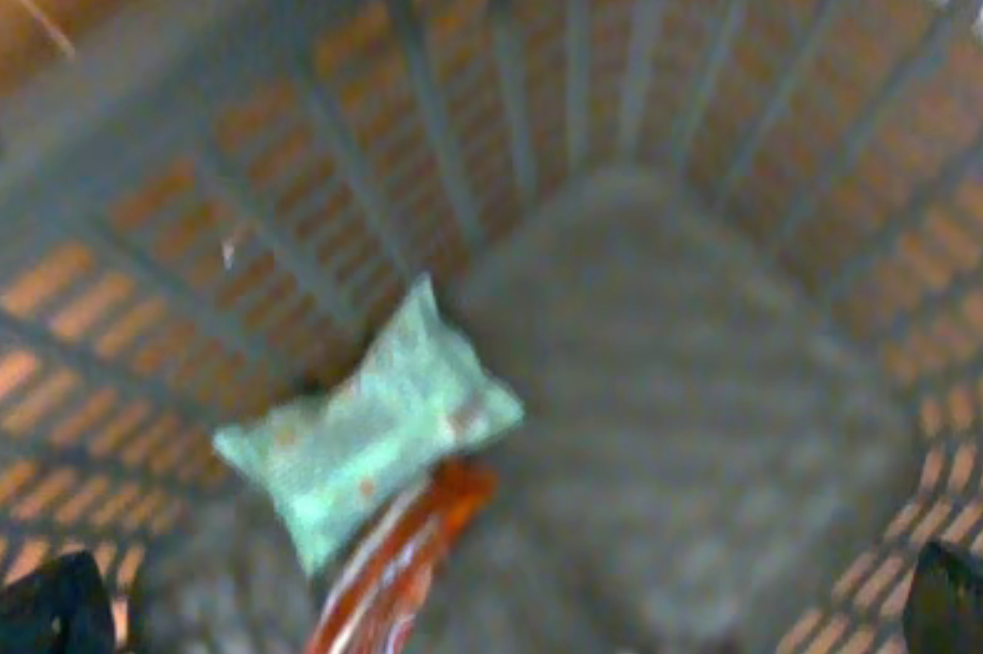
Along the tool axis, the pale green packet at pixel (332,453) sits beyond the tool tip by 9 in.
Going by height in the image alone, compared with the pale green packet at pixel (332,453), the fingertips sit lower.
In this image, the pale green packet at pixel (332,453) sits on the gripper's left.
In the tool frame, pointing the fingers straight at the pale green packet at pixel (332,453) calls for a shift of 3 in to the left and 6 in down.
